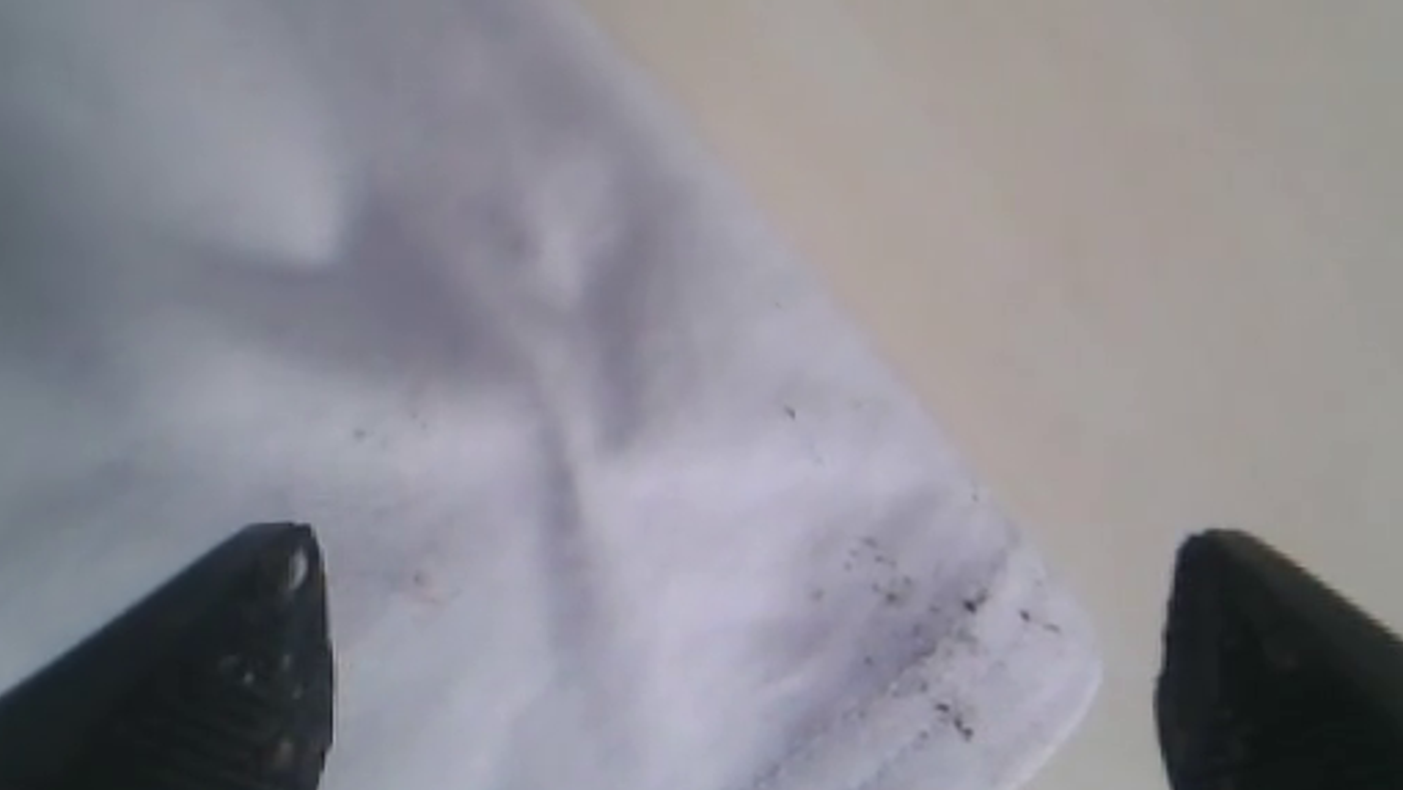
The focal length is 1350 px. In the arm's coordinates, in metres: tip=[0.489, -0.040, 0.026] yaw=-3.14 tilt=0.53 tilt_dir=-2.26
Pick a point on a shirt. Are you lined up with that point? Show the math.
Shirt: at (287, 194)
Spot straight below the gripper: (602, 532)
Gap right in the image ~ -0.037 m
Gap up in the image ~ 0.039 m
Image right, in the arm's axes = (cos(yaw), sin(yaw)) = (cos(-3.14), sin(-3.14)) = (-1.000, -0.002)
Image up, in the arm's axes = (-sin(yaw), cos(yaw)) = (0.002, -1.000)
Move = gap right * image right + gap up * image up = -0.037 * (-1.000, -0.002) + 0.039 * (0.002, -1.000) = (0.037, -0.039) m
New position = tip + move = (0.489, -0.040) + (0.037, -0.039) = (0.526, -0.079) m
Distance to move = sqrt(0.037**2 + (-0.039)**2) = 0.054 m
Lined up (within 0.02 m)? 0.054 >= 0.02, so no
